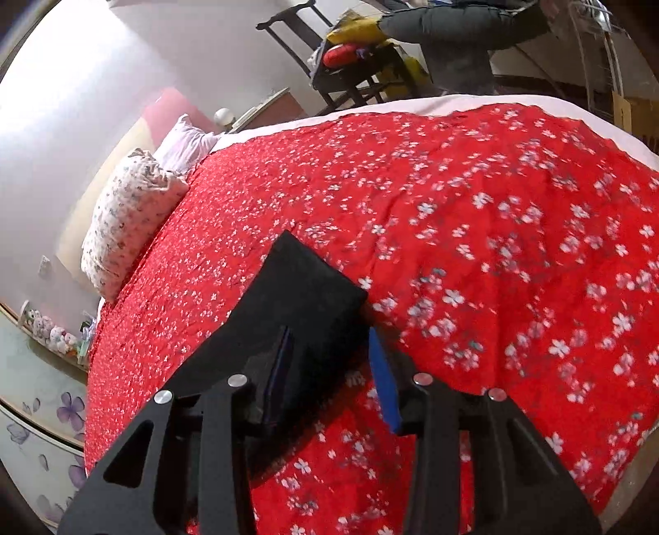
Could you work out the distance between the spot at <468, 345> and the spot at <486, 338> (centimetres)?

The distance is about 1.0 centimetres.

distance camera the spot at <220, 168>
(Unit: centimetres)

Close to 76.9 centimetres.

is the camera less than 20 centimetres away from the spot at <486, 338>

yes

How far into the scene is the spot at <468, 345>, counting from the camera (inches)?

4.2 inches or so.

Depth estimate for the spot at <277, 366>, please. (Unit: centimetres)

About 9.0 centimetres.

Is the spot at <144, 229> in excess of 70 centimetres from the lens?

yes

